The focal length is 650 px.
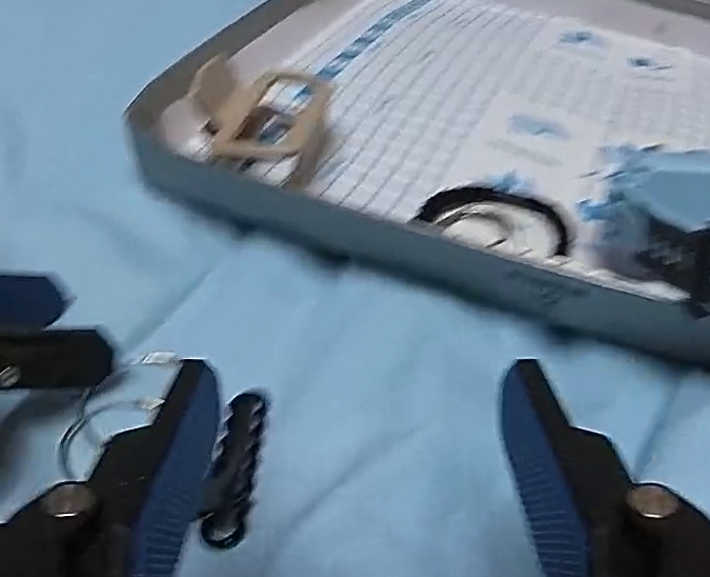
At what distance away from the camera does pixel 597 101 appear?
11.55 inches

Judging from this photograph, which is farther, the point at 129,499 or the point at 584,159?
the point at 584,159

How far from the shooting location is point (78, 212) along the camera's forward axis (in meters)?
0.262

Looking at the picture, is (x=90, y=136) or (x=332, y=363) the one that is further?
(x=90, y=136)

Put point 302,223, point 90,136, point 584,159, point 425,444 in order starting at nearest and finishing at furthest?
point 425,444 < point 302,223 < point 584,159 < point 90,136

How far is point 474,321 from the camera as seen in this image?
0.210m

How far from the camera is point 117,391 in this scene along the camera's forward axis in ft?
0.649

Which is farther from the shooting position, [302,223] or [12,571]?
[302,223]

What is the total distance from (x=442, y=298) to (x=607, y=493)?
13.7 cm

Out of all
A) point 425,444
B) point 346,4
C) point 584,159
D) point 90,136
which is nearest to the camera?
point 425,444

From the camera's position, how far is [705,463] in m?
0.149

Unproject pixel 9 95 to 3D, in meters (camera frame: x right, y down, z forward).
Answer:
(-0.184, -0.098, 0.298)

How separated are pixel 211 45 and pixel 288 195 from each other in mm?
125

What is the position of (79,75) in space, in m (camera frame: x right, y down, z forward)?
(-0.149, -0.112, 0.313)

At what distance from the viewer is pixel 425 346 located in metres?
0.203

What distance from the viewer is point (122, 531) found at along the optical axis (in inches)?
2.96

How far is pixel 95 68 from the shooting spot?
317 mm

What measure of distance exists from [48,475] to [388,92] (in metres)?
0.227

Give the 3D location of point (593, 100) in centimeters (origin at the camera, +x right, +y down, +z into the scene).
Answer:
(11.8, -9.0, 29.4)

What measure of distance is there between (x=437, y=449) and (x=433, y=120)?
0.537ft

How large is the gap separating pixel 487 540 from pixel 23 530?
0.374 feet

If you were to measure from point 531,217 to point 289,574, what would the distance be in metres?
0.157

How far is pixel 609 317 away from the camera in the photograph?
0.186m
